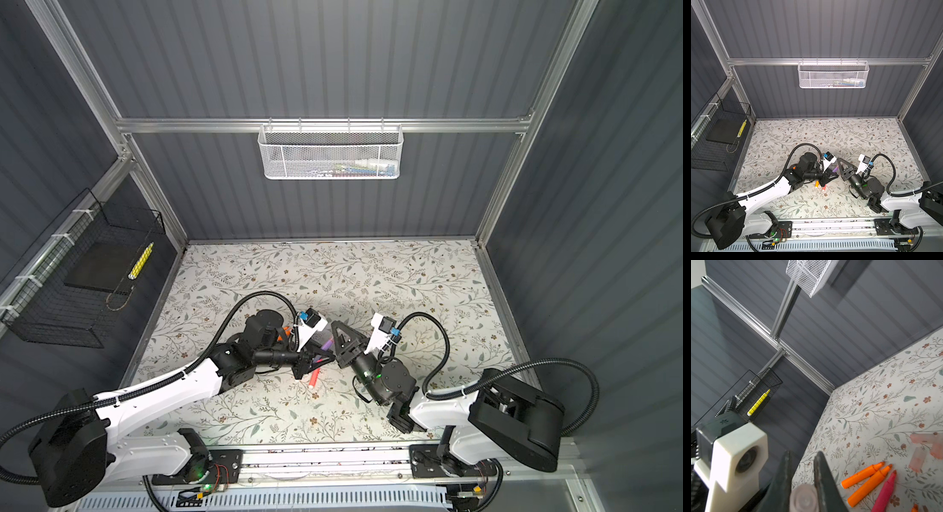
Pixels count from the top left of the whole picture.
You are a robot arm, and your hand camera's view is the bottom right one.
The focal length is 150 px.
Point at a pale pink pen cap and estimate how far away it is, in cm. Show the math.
Pixel: (803, 499)
Edge pixels: (790, 497), (817, 497)
Size in pixels = 817 - 790 = 27 px
Real size ≈ 1.1 cm
Depth = focal length × real size / size in pixels = 150 × 1.1 / 27 = 6.1 cm
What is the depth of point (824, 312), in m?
0.629
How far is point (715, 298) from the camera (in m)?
0.836
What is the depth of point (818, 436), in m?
0.658
